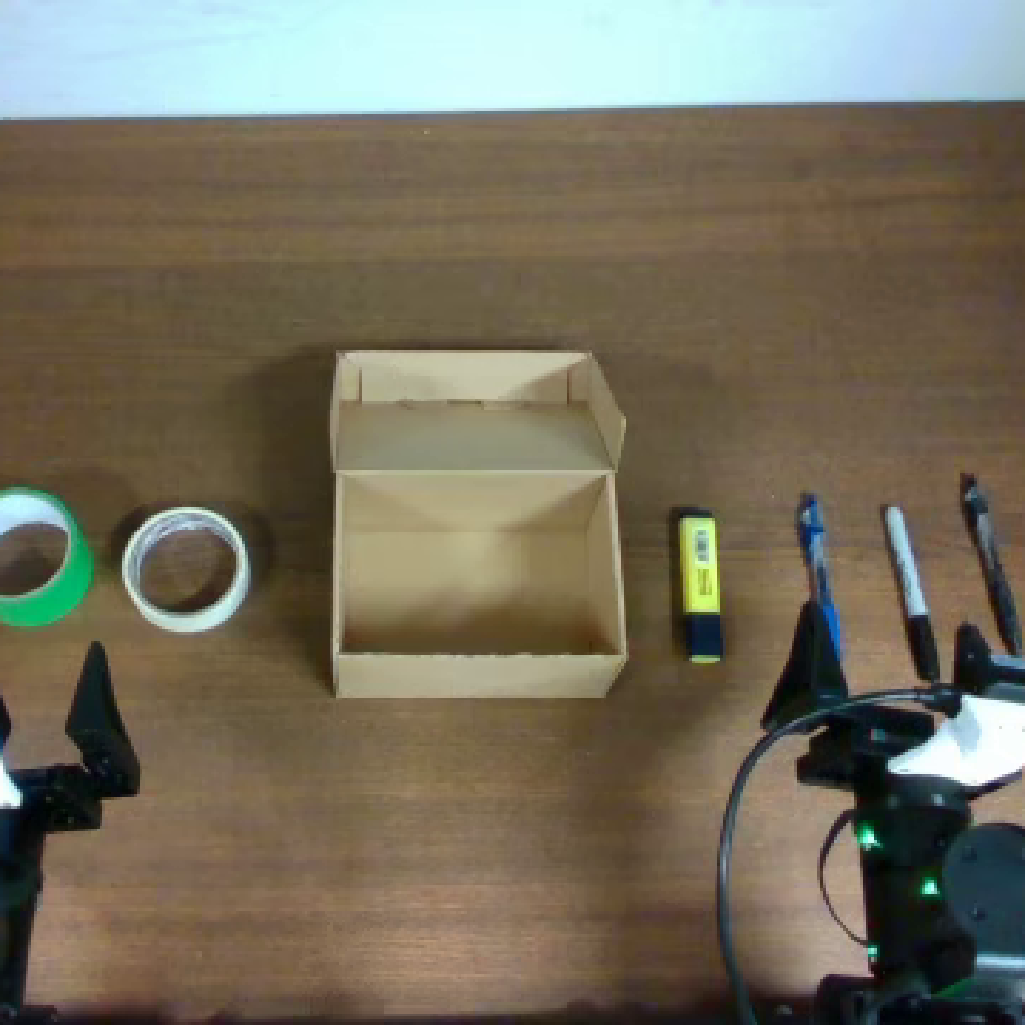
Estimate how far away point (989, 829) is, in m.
0.608
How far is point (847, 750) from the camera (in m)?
0.695
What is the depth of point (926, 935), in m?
0.626
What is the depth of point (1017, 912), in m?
0.589
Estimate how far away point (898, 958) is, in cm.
65.6
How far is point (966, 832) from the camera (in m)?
0.607
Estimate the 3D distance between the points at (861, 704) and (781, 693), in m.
0.059
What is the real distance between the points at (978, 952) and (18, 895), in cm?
46.3
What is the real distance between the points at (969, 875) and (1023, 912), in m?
0.027
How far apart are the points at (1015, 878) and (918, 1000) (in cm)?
8.9
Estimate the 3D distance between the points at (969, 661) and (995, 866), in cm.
19.9
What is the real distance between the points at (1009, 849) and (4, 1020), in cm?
49.7
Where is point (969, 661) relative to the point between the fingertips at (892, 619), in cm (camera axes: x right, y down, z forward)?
4.6, 2.5, 0.1
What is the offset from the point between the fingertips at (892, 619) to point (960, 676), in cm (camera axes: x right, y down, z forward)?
4.2, 3.4, 0.3
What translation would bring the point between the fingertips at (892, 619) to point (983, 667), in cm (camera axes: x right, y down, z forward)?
4.6, 2.7, -1.7
